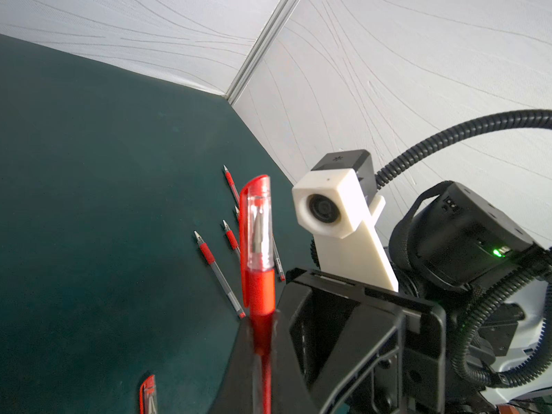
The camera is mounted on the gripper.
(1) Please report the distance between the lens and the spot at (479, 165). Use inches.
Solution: I'd estimate 20.6 inches.
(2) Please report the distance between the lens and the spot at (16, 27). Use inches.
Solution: I'd estimate 12.7 inches.
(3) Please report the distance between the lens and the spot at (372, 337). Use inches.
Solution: I'd estimate 4.4 inches.
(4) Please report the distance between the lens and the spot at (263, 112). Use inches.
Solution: I'd estimate 29.6 inches.
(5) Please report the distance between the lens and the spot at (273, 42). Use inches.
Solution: I'd estimate 27.6 inches.
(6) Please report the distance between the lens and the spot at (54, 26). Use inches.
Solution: I'd estimate 13.9 inches.
